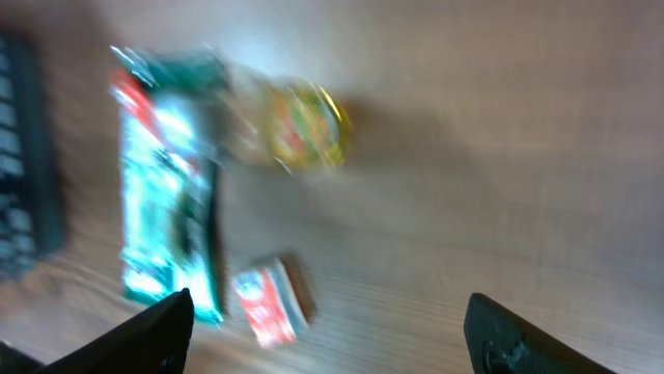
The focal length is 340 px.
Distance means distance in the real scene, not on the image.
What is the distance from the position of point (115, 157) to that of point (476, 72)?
0.431m

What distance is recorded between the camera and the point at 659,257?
220 mm

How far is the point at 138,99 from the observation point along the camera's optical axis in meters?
0.368

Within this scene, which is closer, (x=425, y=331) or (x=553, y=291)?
(x=553, y=291)

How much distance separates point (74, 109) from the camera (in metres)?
0.456

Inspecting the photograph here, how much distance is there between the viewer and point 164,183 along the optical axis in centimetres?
35.3

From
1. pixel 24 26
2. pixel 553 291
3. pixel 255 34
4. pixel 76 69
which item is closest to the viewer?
pixel 553 291

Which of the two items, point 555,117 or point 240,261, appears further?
point 240,261

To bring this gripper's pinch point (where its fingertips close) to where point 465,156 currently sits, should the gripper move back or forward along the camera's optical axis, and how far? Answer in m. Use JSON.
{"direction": "forward", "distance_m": 0.166}

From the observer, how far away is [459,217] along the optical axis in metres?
0.269

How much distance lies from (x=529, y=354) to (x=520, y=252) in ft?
0.712

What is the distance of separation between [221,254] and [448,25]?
0.317 metres

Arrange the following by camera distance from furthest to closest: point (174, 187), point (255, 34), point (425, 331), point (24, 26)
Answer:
point (24, 26) > point (174, 187) > point (255, 34) > point (425, 331)

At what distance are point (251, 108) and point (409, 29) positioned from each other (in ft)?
0.540

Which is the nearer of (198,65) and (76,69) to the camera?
(198,65)

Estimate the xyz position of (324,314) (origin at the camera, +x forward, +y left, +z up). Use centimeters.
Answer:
(33.5, 0.4, -12.7)

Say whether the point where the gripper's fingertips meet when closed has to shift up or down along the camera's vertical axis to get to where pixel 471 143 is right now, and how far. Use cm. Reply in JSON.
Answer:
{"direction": "up", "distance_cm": 6.7}

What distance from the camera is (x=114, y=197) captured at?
0.446m

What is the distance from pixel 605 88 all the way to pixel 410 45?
135 mm

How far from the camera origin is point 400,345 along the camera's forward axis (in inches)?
12.02

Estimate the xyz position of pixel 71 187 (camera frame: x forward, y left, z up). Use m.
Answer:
(0.484, 0.375, -0.002)

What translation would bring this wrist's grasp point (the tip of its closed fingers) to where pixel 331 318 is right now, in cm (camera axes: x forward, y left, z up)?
(23.7, -0.3, -9.6)

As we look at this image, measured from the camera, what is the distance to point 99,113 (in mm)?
435

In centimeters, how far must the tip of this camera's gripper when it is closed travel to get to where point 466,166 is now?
20.4

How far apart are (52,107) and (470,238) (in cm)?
57.1

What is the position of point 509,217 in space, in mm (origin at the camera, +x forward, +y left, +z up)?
(253, -137, -24)

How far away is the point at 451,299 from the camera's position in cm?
28.0
